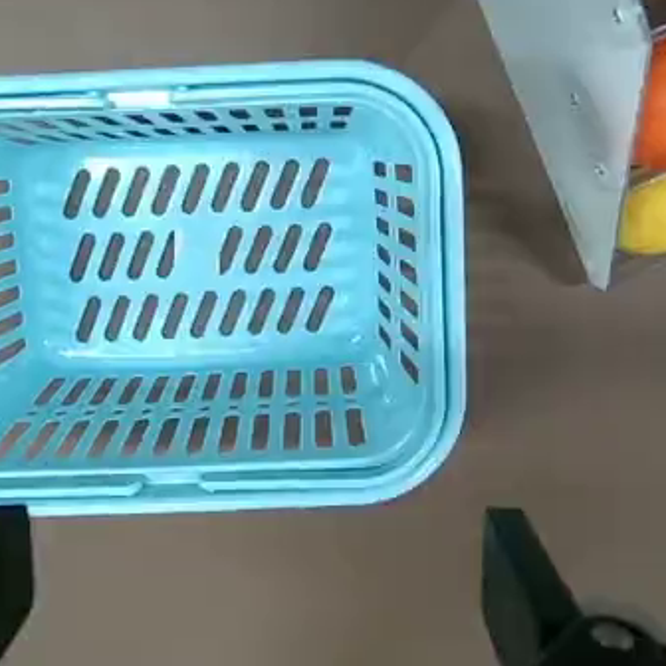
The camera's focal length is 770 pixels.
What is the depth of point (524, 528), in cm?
12.6
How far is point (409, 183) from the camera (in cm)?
43.0
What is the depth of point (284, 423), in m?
0.484
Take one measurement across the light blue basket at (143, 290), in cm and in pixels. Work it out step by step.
True size: about 22.9 cm
Opposite edges: (141, 71), (158, 509)
Apparent size = sqrt((158 - 141)^2 + (509 - 71)^2) = 438 px
